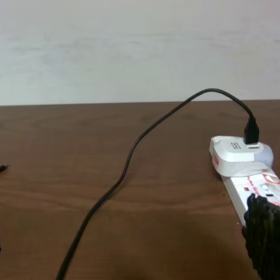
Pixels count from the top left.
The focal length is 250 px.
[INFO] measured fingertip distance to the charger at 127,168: 0.298 metres
